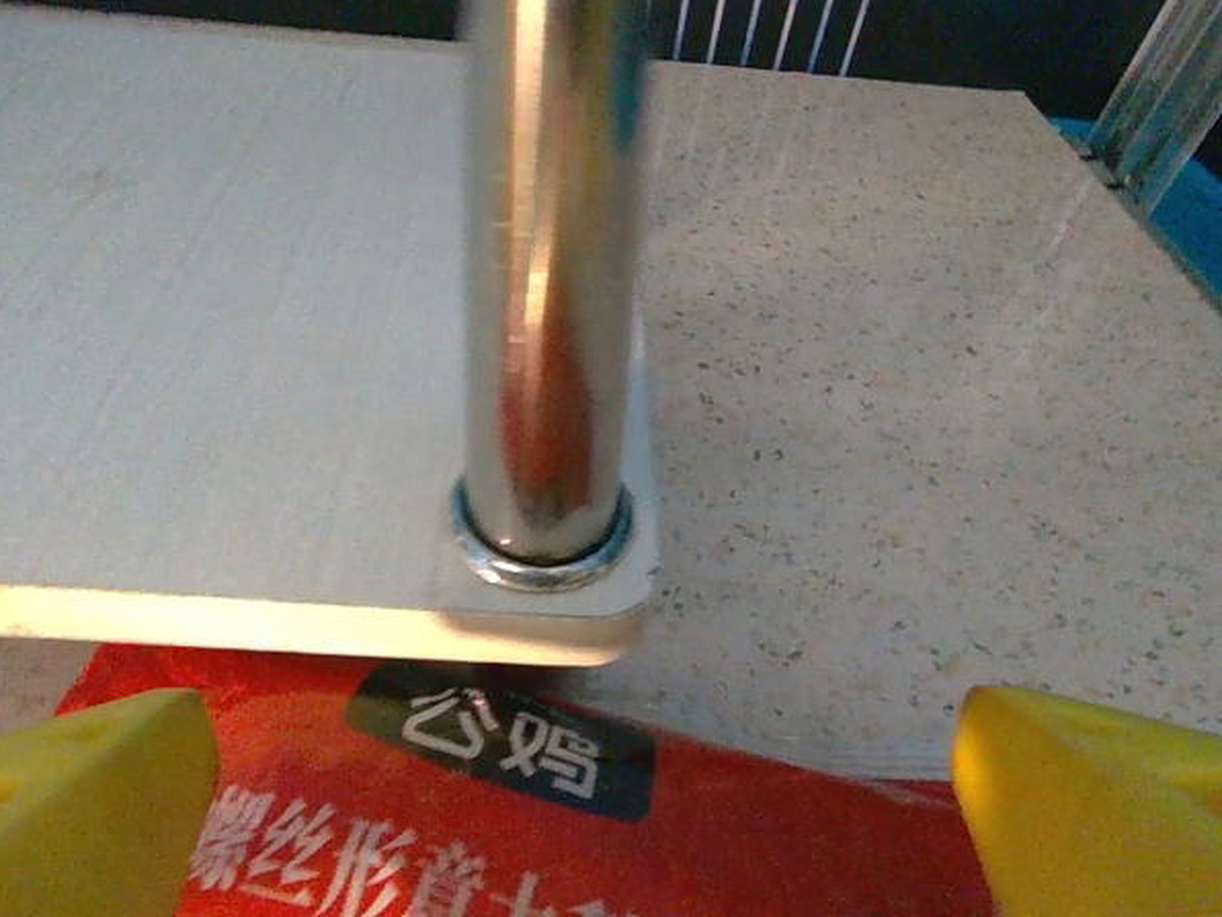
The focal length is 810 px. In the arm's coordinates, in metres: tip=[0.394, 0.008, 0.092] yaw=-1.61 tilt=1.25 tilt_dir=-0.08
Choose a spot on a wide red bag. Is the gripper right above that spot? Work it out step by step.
Wide red bag: at (390, 788)
Spot straight below the gripper: (555, 840)
Gap right in the picture ≈ -0.026 m
Gap up in the picture ≈ 0.007 m
Picture right, in the arm's axes = (cos(yaw), sin(yaw)) = (cos(-1.61), sin(-1.61)) = (-0.039, -0.999)
Picture up, in the arm's axes = (-sin(yaw), cos(yaw)) = (0.999, -0.039)
Move = gap right × picture right + gap up × picture up = -0.026 × (-0.039, -0.999) + 0.007 × (0.999, -0.039) = (0.008, 0.026) m
Target = tip + move = (0.394, 0.008) + (0.008, 0.026) = (0.402, 0.034) m
Distance to move = √(0.008² + 0.026²) = 0.027 m
Lined up (within 0.02 m)? 0.027 ≥ 0.02, so no
